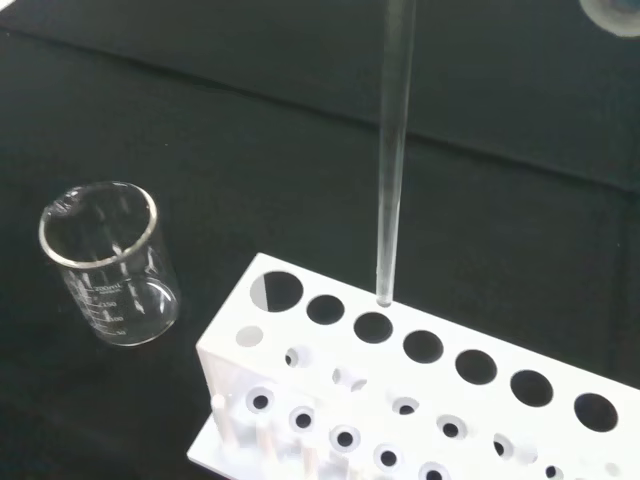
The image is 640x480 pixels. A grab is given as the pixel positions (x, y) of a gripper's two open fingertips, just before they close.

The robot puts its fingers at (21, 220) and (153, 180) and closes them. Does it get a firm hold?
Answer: No

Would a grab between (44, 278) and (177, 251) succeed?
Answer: Yes

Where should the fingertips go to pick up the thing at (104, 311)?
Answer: [[36, 274], [176, 224]]

